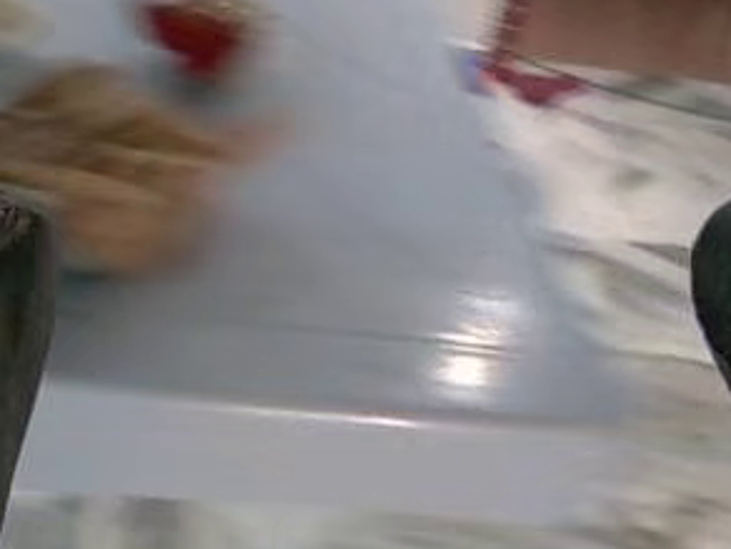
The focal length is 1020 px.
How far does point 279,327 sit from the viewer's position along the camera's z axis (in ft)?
1.035

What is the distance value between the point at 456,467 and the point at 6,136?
184 millimetres

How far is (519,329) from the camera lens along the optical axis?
338mm

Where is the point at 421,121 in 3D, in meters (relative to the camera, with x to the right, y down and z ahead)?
(0.025, -0.070, 0.459)

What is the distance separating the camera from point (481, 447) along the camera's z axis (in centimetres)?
29.6

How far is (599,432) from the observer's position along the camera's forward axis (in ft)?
0.988

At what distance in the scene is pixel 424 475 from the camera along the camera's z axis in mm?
298

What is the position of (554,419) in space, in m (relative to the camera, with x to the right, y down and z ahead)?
(0.054, 0.041, 0.303)

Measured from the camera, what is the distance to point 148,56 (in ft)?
1.534

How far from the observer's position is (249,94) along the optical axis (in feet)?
1.483

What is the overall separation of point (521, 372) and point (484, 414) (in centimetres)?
2.6

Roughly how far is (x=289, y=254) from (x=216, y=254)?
25 mm

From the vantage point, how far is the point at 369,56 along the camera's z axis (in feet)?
1.693

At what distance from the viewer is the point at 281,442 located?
287mm

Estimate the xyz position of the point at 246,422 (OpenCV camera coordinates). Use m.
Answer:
(-0.033, 0.040, 0.282)

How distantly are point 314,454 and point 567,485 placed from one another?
75mm
